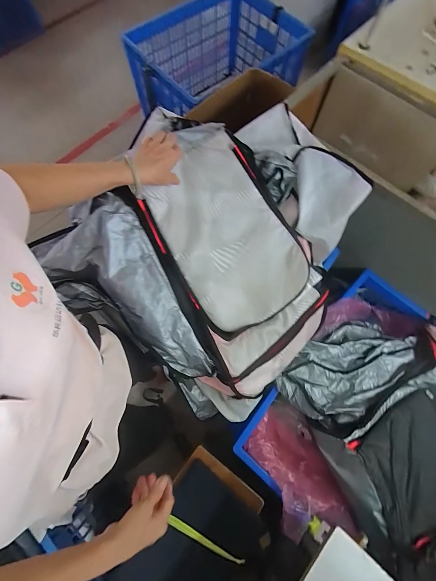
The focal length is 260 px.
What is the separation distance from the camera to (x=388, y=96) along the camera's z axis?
89.5cm

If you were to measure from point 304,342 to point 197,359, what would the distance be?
1.073 feet

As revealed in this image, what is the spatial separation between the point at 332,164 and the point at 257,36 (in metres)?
1.44

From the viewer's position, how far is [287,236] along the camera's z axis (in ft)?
2.19

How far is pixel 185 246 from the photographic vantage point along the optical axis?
597mm

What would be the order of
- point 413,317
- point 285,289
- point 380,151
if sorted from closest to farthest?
1. point 285,289
2. point 413,317
3. point 380,151

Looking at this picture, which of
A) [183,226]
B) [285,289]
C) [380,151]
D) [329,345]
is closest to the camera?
[183,226]

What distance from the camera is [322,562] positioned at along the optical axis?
0.50 m

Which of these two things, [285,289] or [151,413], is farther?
[151,413]

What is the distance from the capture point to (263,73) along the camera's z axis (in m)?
1.13

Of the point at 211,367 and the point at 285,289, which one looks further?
the point at 285,289

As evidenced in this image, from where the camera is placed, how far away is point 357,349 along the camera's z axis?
0.87 metres

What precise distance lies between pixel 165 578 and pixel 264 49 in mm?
2481

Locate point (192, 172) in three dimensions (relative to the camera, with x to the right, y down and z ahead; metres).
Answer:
(-0.061, -0.280, 0.607)

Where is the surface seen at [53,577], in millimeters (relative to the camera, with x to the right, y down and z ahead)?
(-194, 336, 301)

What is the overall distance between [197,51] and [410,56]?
1175 millimetres

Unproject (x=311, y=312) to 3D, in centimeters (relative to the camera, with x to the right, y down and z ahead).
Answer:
(25.0, 6.0, 68.5)

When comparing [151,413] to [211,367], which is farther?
[151,413]

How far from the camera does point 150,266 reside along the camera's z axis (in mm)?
539

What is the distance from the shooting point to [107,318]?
625mm

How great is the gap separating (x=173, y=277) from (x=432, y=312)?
3.167 ft

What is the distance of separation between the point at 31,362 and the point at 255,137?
2.541 ft

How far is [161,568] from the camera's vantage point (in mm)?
776
